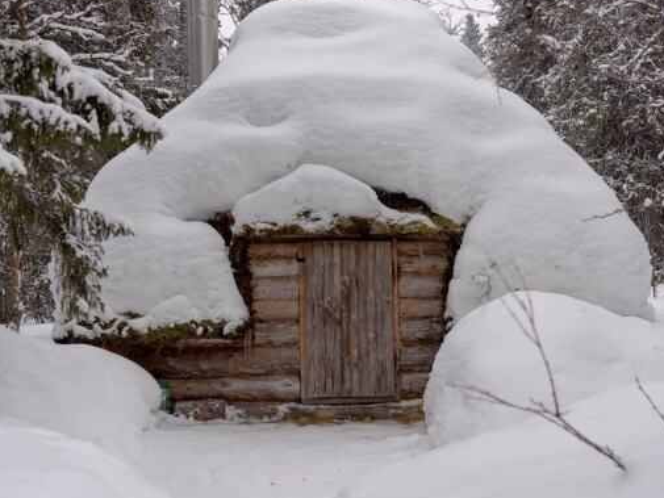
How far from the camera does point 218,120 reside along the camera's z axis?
8.43 m

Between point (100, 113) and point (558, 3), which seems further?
point (558, 3)

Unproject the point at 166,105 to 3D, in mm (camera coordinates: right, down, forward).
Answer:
(-3178, -2751, 13827)

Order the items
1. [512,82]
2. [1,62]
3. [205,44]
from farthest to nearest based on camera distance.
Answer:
1. [512,82]
2. [205,44]
3. [1,62]

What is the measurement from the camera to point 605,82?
1391 centimetres

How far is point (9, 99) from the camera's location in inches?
204

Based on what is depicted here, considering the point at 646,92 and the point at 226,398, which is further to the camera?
the point at 646,92

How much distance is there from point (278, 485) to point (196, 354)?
263 centimetres

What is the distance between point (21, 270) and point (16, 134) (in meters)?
8.23

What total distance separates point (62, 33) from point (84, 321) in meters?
6.43

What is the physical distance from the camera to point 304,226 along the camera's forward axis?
7.76m

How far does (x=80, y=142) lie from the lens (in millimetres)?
5710

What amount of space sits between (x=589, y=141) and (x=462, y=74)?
670 cm

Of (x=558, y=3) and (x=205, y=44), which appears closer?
(x=205, y=44)

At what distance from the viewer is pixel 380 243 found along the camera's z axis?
26.5 feet

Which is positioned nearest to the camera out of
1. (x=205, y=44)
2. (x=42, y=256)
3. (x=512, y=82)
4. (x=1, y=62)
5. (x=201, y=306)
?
(x=1, y=62)

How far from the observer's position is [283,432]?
7.47 meters

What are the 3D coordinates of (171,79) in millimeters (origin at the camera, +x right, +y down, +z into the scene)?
(-3973, -4204, 17845)

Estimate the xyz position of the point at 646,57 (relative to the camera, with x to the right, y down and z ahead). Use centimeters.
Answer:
(529, -323, 1187)

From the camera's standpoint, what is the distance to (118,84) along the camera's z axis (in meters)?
6.74

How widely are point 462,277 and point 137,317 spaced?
3.51 metres

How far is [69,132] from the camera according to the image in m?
5.32

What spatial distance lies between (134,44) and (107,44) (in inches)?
22.5
